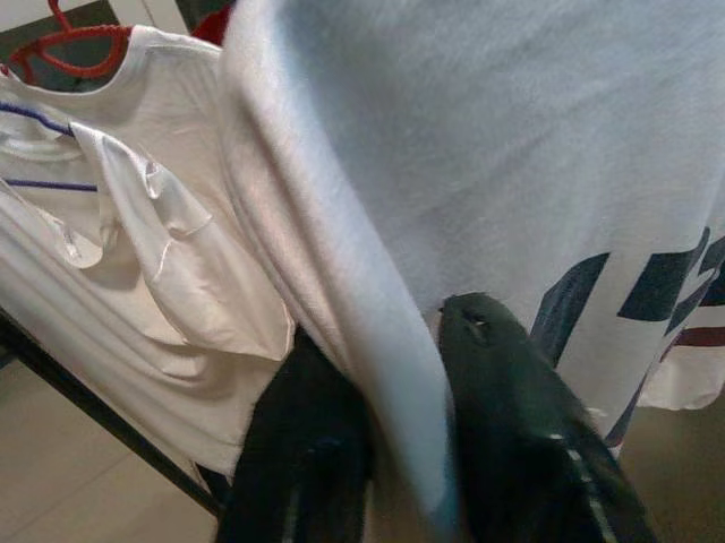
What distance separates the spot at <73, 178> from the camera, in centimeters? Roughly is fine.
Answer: The camera is 41 cm from the spot at <73, 178>.
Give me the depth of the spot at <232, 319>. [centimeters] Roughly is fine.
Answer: It's roughly 50 cm from the lens.
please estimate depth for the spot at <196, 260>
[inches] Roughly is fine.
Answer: The spot at <196, 260> sits about 18 in away.
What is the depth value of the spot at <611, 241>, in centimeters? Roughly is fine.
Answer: The spot at <611, 241> sits about 13 cm away.
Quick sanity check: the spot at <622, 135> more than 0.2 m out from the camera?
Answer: nope
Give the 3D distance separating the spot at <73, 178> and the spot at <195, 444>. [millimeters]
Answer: Roughly 386 mm in a straight line.
